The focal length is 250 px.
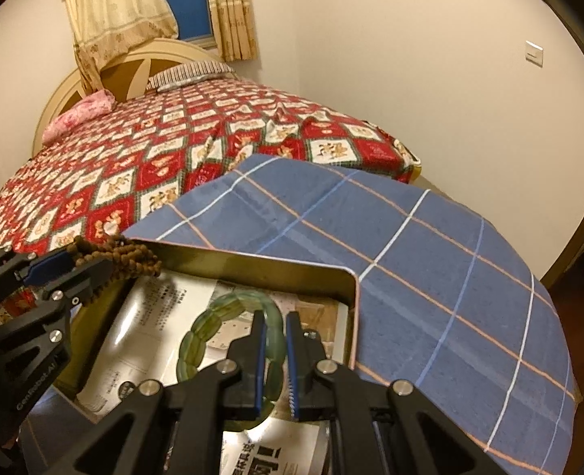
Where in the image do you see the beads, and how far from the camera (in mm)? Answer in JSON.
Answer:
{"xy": [128, 256], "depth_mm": 161}

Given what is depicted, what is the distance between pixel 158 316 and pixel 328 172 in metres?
0.257

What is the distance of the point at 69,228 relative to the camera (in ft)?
0.939

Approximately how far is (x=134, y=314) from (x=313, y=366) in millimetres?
184

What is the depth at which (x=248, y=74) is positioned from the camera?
189.1cm

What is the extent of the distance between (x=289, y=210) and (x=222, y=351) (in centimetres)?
16.4

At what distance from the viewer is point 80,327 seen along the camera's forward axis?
132mm

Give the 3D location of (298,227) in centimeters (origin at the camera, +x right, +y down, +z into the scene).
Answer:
(0.6, -1.1, 26.0)

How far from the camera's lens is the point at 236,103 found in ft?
2.395

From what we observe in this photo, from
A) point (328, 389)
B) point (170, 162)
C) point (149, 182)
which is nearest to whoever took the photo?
point (328, 389)

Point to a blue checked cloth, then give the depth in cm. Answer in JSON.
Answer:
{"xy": [442, 272], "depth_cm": 21.4}

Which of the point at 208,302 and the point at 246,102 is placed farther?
the point at 246,102

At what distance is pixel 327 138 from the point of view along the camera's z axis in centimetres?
43.7

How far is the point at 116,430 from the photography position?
36mm

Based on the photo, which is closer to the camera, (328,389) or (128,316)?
(328,389)

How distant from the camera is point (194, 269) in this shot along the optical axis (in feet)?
0.674

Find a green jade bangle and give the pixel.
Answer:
[215, 324]

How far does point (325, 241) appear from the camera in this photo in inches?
9.73

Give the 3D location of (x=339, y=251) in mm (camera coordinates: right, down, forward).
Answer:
(46, 13, 238)

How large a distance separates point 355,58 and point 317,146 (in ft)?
4.802
